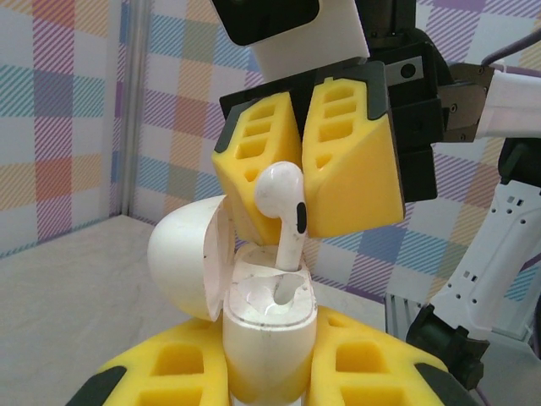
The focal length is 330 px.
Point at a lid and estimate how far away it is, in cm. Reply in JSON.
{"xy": [192, 243], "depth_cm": 6.4}
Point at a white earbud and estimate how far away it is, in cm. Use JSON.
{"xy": [281, 183], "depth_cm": 7.2}
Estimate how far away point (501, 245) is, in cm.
38.8
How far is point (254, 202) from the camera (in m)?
0.089
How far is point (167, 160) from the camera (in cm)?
88.6
